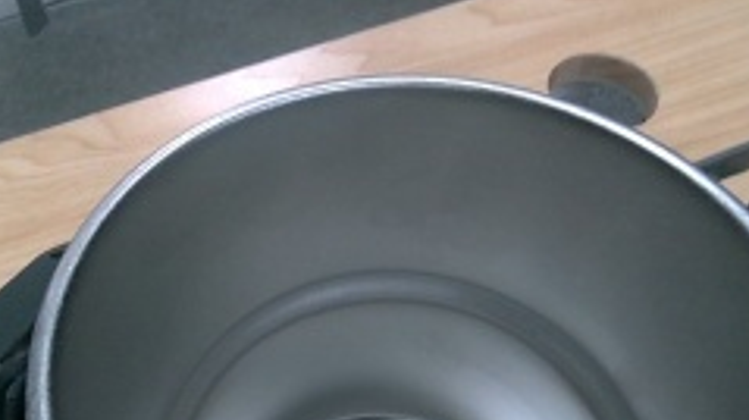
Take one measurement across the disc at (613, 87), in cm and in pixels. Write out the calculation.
True size ≈ 4.7 cm
Endpoints: (559, 66), (655, 104)
Size in pixels = √((655 − 559)² + (104 − 66)²) = 103 px
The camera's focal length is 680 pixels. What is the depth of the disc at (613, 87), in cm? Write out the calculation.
Distance = focal length × true size ÷ size in pixels = 680 × 4.7 ÷ 103 = 31.0 cm
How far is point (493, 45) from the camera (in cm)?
33.0
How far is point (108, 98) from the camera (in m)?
1.267
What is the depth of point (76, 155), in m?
0.301
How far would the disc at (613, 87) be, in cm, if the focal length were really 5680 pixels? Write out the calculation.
Distance = focal length × true size ÷ size in pixels = 5680 × 4.7 ÷ 103 = 259.2 cm
